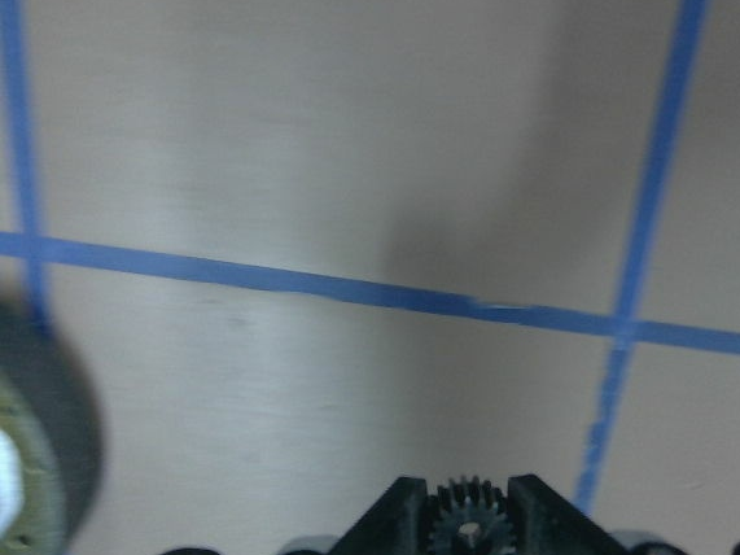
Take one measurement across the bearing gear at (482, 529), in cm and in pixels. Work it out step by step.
Real span ≈ 1.7 cm
Opposite edges: (433, 525), (513, 533)
Span in the image = √((513 - 433)² + (533 - 525)²) = 80 px
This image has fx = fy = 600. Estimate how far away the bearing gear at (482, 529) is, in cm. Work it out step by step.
Depth = focal length · real span / span in the image = 600 · 1.7 / 80 = 12.8 cm
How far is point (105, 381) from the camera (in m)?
0.26
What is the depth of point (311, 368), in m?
0.26
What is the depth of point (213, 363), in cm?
25.4
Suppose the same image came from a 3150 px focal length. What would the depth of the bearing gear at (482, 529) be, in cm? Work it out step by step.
Depth = focal length · real span / span in the image = 3150 · 1.7 / 80 = 66.9 cm
